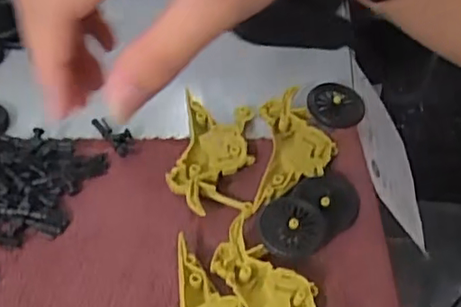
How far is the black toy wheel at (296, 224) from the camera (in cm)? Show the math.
Edges: (257, 227), (327, 227)
True size ≈ 4.0 cm
Apparent size = 327 − 257 = 70 px
Focal length ≈ 570 px
Depth = focal length × true size ÷ apparent size = 570 × 4.0 ÷ 70 = 32.6 cm
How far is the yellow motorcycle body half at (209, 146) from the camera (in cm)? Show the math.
Edges: (187, 91), (239, 209)
True size ≈ 8.1 cm
Apparent size = √((239 − 187)² + (209 − 91)²) = 129 px
Depth = focal length × true size ÷ apparent size = 570 × 8.1 ÷ 129 = 35.8 cm
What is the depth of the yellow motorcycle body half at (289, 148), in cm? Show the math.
Edges: (295, 88), (253, 209)
True size ≈ 8.0 cm
Apparent size = √((295 − 253)² + (209 − 88)²) = 128 px
Depth = focal length × true size ÷ apparent size = 570 × 8.0 ÷ 128 = 35.6 cm
